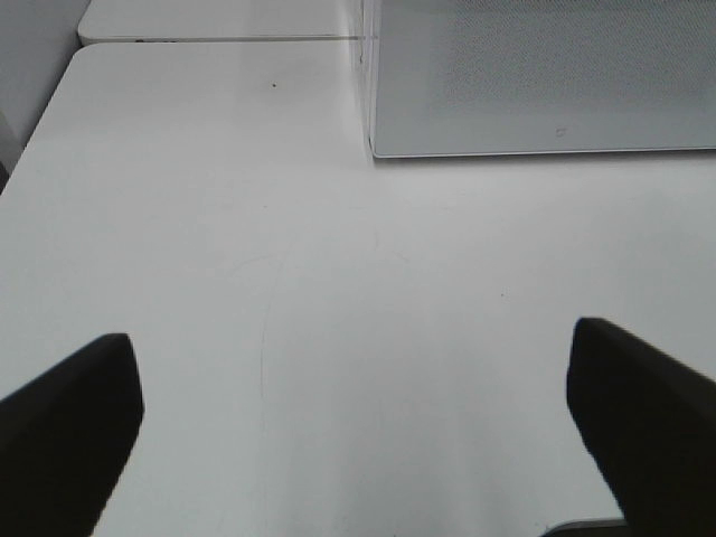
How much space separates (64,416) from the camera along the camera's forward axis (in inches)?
3.65

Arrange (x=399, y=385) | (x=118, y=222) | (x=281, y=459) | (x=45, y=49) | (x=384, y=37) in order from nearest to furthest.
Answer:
(x=281, y=459) → (x=399, y=385) → (x=384, y=37) → (x=118, y=222) → (x=45, y=49)

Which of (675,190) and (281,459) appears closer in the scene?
(281,459)

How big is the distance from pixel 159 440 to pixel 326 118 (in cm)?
36.2

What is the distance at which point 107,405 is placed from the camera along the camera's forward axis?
107 mm

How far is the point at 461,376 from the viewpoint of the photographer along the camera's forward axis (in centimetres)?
39.0

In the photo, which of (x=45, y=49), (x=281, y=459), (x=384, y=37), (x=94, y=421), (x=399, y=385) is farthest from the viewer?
(x=45, y=49)

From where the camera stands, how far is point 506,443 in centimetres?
35.8

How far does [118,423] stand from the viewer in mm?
111

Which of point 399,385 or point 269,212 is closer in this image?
point 399,385

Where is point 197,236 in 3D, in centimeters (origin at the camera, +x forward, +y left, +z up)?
(47.6, 13.6, 0.6)

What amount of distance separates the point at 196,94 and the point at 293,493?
0.448 meters

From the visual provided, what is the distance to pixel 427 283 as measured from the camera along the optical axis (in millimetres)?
443

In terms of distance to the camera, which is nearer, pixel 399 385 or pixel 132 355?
pixel 132 355

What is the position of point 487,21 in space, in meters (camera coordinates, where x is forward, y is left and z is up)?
(0.432, -0.102, 0.173)

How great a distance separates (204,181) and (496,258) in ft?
0.909

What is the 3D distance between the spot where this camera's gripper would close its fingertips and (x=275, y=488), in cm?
25.3

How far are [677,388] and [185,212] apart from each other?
0.460 m

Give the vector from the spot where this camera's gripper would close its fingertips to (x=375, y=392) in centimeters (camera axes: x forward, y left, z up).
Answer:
(26.0, -1.4, -7.0)

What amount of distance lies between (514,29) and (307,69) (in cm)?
28.3

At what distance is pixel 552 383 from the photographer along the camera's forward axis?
386 mm

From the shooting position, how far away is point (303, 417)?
36.9 cm

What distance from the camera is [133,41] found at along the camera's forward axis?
0.694 meters

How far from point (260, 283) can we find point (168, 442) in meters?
0.135

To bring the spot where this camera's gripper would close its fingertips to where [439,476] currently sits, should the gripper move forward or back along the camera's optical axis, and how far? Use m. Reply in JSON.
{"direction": "forward", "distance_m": 0.223}

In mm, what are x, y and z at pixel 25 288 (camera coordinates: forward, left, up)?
(439, 261, -35)

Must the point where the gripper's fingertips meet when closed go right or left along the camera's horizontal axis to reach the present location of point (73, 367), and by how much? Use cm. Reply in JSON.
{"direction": "left", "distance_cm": 5.1}
